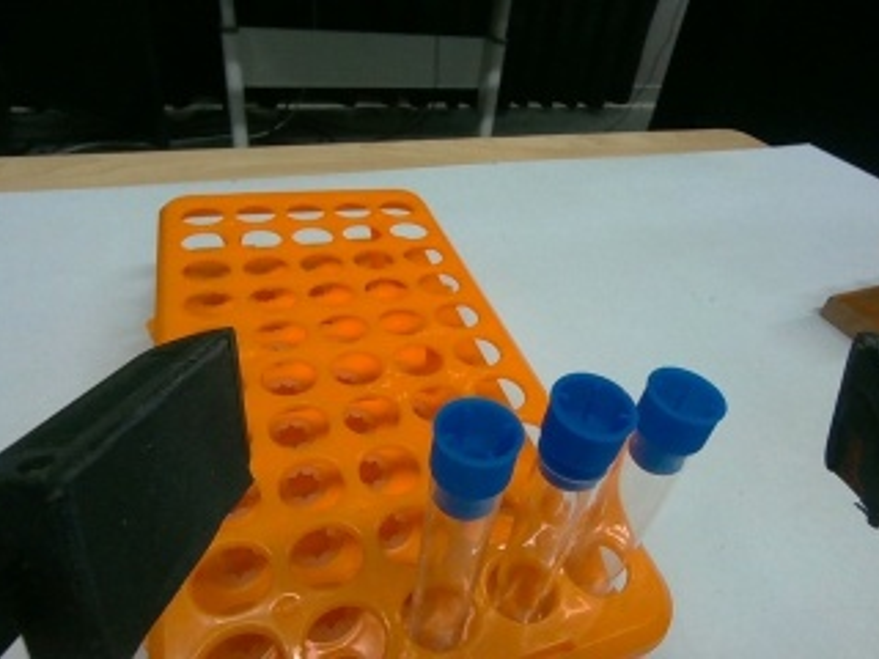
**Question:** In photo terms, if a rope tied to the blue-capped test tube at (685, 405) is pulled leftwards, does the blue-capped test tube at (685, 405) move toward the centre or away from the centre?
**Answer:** Toward the centre

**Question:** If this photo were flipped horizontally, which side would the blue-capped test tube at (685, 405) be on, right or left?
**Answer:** Left

